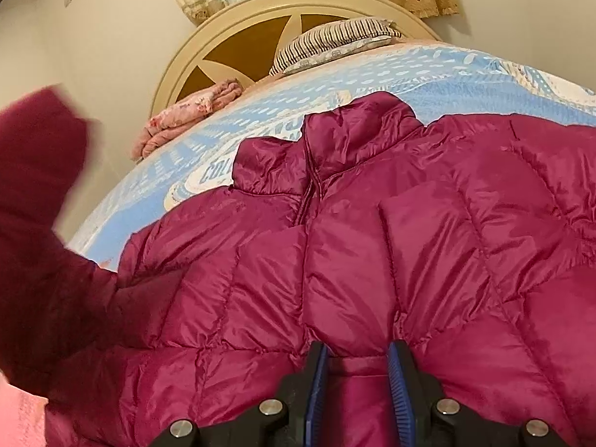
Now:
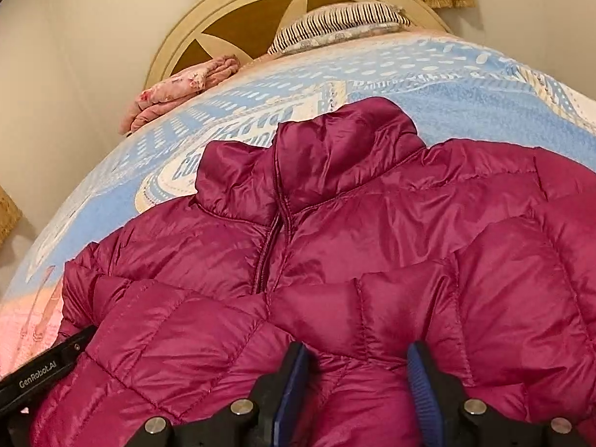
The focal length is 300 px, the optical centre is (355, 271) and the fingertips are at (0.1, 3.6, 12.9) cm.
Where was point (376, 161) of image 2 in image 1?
[385, 138]
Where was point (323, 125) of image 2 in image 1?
[340, 115]
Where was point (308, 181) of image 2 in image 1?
[333, 154]
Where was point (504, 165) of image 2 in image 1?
[485, 127]
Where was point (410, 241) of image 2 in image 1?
[417, 182]
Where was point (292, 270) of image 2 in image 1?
[326, 221]
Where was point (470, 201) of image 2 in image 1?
[461, 152]
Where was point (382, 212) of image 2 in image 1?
[393, 167]
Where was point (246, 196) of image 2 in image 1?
[281, 176]
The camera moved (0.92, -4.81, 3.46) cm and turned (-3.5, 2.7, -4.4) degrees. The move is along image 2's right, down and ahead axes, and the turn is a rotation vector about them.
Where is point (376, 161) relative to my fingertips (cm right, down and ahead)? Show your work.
Same point in image 1: (385, 138)
Lens distortion: too large to triangulate
Depth by eye ≈ 18.2 cm
Right of the camera ≈ 1.3 cm
Down from the camera ≈ -7.0 cm
From the fingertips = (right, down, depth) - fingertips = (1.3, -7.0, 18.2) - (0.1, 3.6, 12.9) = (1.2, -10.6, 5.3) cm
Between the fingers? no
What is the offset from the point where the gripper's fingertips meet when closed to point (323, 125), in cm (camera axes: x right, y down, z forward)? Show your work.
Same point in image 1: (340, 115)
Lens distortion: too large to triangulate
Depth by eye ≈ 18.0 cm
Right of the camera ≈ -2.1 cm
Down from the camera ≈ -9.6 cm
From the fingertips = (right, down, depth) - fingertips = (-2.1, -9.6, 18.0) - (0.1, 3.6, 12.9) = (-2.2, -13.2, 5.1) cm
Between the fingers? no
